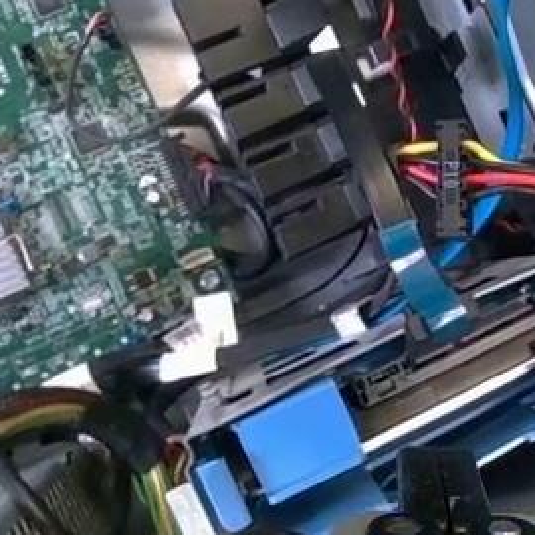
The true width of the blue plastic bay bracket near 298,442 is 2.6 centimetres.
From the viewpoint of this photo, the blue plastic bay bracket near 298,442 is 19.1 centimetres away.
